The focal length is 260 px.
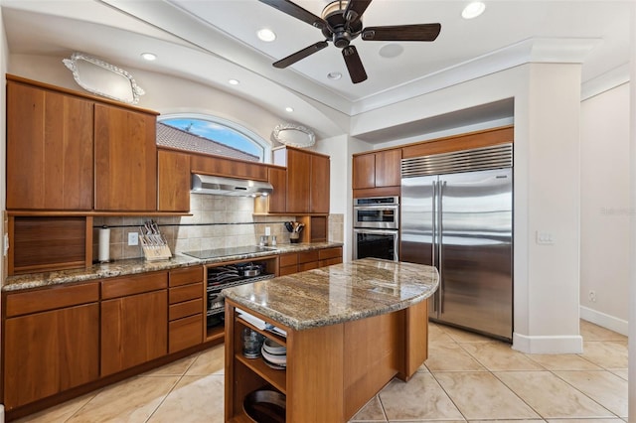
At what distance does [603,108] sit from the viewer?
316cm

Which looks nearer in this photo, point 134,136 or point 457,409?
point 457,409

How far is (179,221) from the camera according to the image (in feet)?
9.68

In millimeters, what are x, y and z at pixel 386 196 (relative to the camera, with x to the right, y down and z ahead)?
(980, -222, 3781)

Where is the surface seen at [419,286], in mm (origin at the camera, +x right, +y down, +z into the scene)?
(636, 469, 1641)

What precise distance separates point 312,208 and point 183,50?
8.23ft

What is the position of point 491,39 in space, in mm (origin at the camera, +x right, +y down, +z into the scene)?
(1655, -1646, 2508)

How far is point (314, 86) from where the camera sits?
3500mm

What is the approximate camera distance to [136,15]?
2064 millimetres

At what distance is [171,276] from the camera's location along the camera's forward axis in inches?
91.4

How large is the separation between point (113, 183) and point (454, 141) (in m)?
3.53

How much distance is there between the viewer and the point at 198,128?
323 cm

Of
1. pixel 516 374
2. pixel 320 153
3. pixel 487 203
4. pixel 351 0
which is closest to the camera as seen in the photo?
pixel 351 0

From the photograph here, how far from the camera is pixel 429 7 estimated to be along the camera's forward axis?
7.00ft

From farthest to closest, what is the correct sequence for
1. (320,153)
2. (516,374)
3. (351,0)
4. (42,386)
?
(320,153) → (516,374) → (42,386) → (351,0)

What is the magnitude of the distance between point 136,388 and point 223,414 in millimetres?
798

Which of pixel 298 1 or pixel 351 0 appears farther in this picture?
pixel 298 1

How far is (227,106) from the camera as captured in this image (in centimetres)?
343

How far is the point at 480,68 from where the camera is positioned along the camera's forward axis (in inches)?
115

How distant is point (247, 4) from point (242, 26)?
28 cm

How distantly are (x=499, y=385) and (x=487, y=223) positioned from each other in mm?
1513

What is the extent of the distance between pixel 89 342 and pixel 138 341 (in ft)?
1.03

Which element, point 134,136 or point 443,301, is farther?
point 443,301
